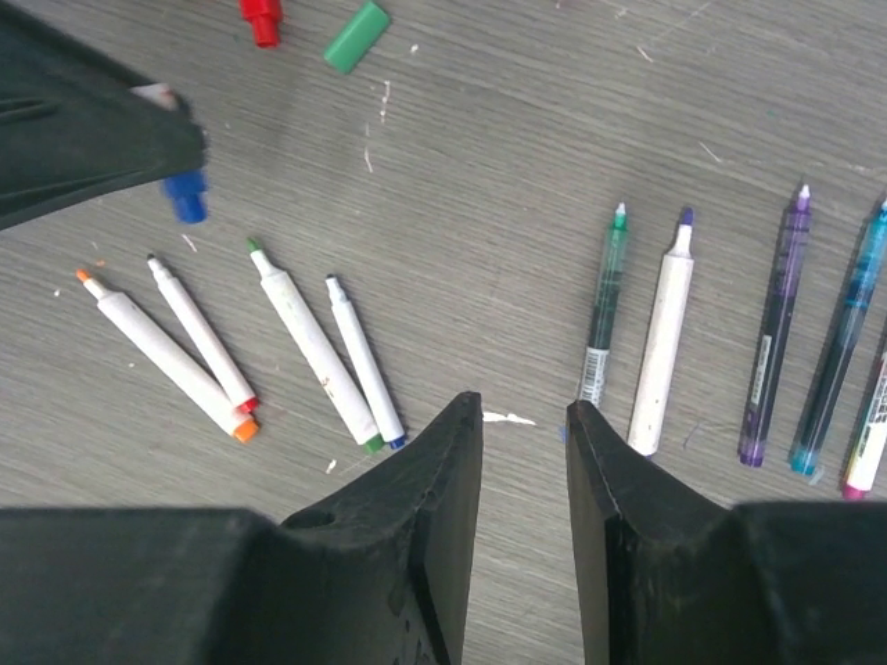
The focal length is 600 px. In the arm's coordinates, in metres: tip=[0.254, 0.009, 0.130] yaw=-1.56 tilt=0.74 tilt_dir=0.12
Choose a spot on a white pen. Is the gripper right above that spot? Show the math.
White pen: at (142, 331)
Spot straight below the gripper: (551, 343)
Offset right in the picture ≈ -0.193 m
Offset up in the picture ≈ 0.003 m
Picture right, in the arm's axes = (cos(yaw), sin(yaw)) = (cos(-1.56), sin(-1.56)) = (0.011, -1.000)
Picture up, in the arm's axes = (-sin(yaw), cos(yaw)) = (1.000, 0.011)
Move = offset right * picture right + offset up * picture up = -0.193 * (0.011, -1.000) + 0.003 * (1.000, 0.011) = (0.001, 0.193) m
New position = tip + move = (0.254, 0.009) + (0.001, 0.193) = (0.255, 0.202) m
Length of the move = sqrt(0.001^2 + 0.193^2) = 0.193 m
Lined up (within 0.02 m)? 0.193 >= 0.02, so no
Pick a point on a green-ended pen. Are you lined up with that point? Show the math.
Green-ended pen: at (616, 236)
Spot straight below the gripper: (551, 343)
Offset right in the picture ≈ 0.028 m
Offset up in the picture ≈ 0.048 m
Picture right, in the arm's axes = (cos(yaw), sin(yaw)) = (cos(-1.56), sin(-1.56)) = (0.011, -1.000)
Picture up, in the arm's axes = (-sin(yaw), cos(yaw)) = (1.000, 0.011)
Move = offset right * picture right + offset up * picture up = 0.028 * (0.011, -1.000) + 0.048 * (1.000, 0.011) = (0.048, -0.027) m
New position = tip + move = (0.254, 0.009) + (0.048, -0.027) = (0.302, -0.018) m
Length of the move = sqrt(0.048^2 + (-0.027)^2) = 0.055 m
Lined up (within 0.02 m)? 0.055 >= 0.02, so no
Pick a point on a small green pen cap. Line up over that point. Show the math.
Small green pen cap: at (362, 28)
Spot straight below the gripper: (551, 343)
Offset right in the picture ≈ -0.078 m
Offset up in the picture ≈ 0.132 m
Picture right, in the arm's axes = (cos(yaw), sin(yaw)) = (cos(-1.56), sin(-1.56)) = (0.011, -1.000)
Picture up, in the arm's axes = (-sin(yaw), cos(yaw)) = (1.000, 0.011)
Move = offset right * picture right + offset up * picture up = -0.078 * (0.011, -1.000) + 0.132 * (1.000, 0.011) = (0.131, 0.079) m
New position = tip + move = (0.254, 0.009) + (0.131, 0.079) = (0.385, 0.088) m
Length of the move = sqrt(0.131^2 + 0.079^2) = 0.153 m
Lined up to begin with (within 0.02 m)? 0.153 >= 0.02, so no
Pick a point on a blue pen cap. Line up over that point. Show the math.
Blue pen cap: at (183, 186)
Spot straight below the gripper: (551, 343)
Offset right in the picture ≈ -0.106 m
Offset up in the picture ≈ 0.060 m
Picture right, in the arm's axes = (cos(yaw), sin(yaw)) = (cos(-1.56), sin(-1.56)) = (0.011, -1.000)
Picture up, in the arm's axes = (-sin(yaw), cos(yaw)) = (1.000, 0.011)
Move = offset right * picture right + offset up * picture up = -0.106 * (0.011, -1.000) + 0.060 * (1.000, 0.011) = (0.059, 0.107) m
New position = tip + move = (0.254, 0.009) + (0.059, 0.107) = (0.313, 0.116) m
Length of the move = sqrt(0.059^2 + 0.107^2) = 0.122 m
Lined up to begin with (within 0.02 m)? 0.122 >= 0.02, so no
